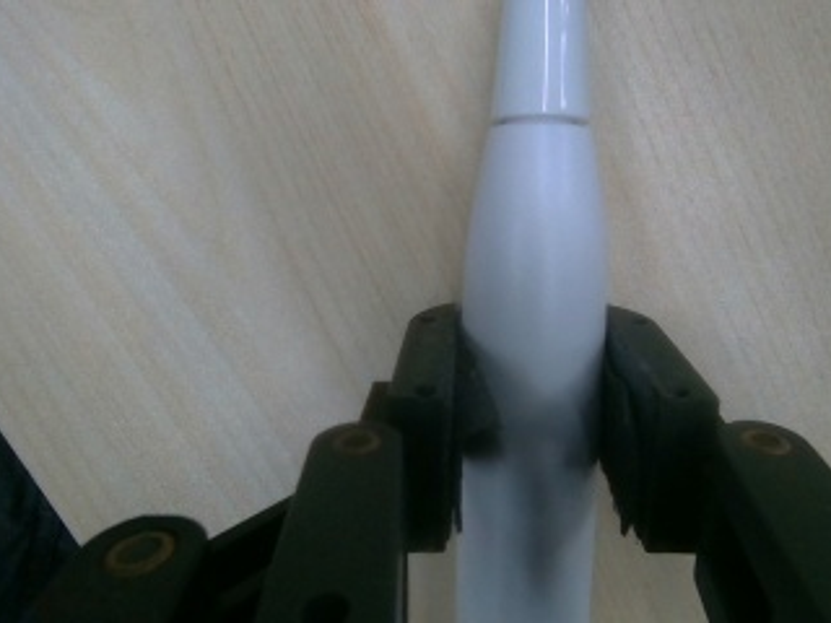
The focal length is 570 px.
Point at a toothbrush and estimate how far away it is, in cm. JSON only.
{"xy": [533, 263], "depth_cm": 8.1}
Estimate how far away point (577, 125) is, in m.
0.08
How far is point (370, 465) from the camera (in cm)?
6.5
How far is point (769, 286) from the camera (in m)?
0.11
